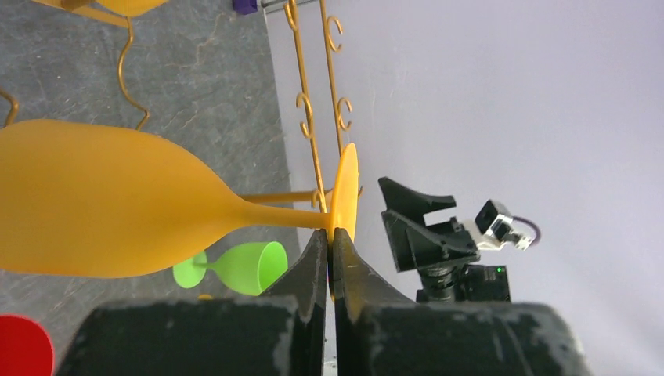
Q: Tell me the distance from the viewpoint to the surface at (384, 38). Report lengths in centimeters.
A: 80 centimeters
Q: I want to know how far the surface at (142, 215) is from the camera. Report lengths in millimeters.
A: 148 millimeters
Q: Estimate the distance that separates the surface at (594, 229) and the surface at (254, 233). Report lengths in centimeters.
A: 74 centimeters
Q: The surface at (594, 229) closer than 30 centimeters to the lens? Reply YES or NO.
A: NO
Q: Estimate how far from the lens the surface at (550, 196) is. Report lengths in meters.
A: 0.74 meters
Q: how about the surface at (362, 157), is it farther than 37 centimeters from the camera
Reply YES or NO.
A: YES
